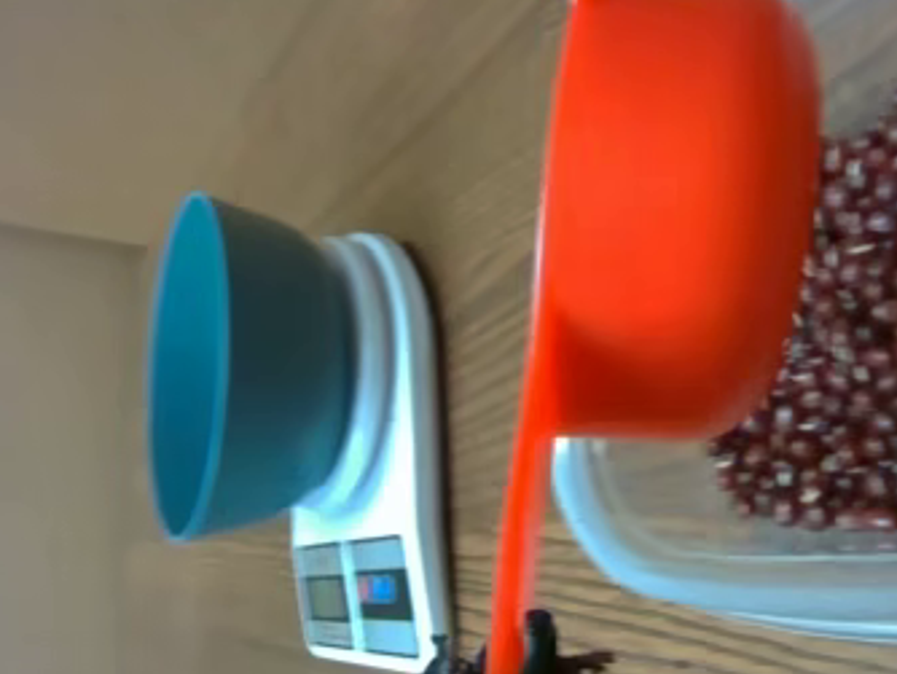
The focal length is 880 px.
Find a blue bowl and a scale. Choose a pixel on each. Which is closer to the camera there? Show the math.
Blue bowl: pixel (251, 353), depth ≈ 35.6 cm
Scale: pixel (363, 524), depth ≈ 42.7 cm
Depths: 35.6 < 42.7
Answer: blue bowl
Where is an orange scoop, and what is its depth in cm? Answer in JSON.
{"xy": [686, 111], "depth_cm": 8.9}
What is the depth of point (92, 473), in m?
1.107
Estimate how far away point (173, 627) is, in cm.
83.3
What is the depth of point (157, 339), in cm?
48.7
